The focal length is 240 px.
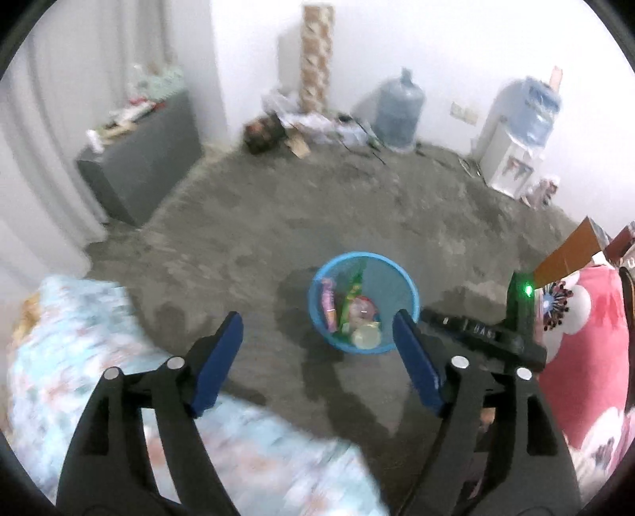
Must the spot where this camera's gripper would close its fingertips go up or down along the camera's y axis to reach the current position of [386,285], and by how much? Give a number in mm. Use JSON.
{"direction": "down", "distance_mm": 47}

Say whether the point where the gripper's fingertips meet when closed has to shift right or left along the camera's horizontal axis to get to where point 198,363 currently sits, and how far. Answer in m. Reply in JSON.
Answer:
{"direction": "left", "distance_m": 0.046}

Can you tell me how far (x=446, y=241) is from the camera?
90.7cm

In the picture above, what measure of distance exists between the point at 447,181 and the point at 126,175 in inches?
59.90

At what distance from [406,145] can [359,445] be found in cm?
143.8

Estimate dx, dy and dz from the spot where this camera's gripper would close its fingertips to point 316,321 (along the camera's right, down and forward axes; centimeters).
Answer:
(-0.6, 11.2, 38.1)

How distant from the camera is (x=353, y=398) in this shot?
0.591 m

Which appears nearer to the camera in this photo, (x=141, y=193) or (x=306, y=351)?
(x=306, y=351)

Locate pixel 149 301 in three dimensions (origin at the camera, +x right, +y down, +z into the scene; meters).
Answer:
(-0.618, 0.177, 0.719)

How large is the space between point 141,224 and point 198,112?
0.670m

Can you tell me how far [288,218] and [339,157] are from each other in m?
0.485

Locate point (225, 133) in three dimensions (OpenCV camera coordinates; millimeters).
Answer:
(-516, -658, 1159)

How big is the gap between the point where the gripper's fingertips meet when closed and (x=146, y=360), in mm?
283

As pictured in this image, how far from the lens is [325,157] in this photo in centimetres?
118.3

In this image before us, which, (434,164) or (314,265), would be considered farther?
(434,164)

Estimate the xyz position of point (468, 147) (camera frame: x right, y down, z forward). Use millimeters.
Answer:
(976, -691, 1269)

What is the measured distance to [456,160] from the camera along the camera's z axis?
1278mm

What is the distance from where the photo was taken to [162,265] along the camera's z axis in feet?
2.640

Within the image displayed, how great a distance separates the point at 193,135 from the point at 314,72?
0.742m

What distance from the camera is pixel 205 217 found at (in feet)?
3.080

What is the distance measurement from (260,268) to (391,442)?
69.3 cm

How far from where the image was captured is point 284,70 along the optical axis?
50.58 inches

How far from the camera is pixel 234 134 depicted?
3.949ft

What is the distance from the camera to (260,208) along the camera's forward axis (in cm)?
96.7

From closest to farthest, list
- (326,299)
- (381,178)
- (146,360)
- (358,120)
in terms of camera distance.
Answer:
(146,360) < (326,299) < (381,178) < (358,120)

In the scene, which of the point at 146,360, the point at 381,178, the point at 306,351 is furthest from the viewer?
the point at 381,178

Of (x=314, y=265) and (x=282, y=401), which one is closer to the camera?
(x=282, y=401)
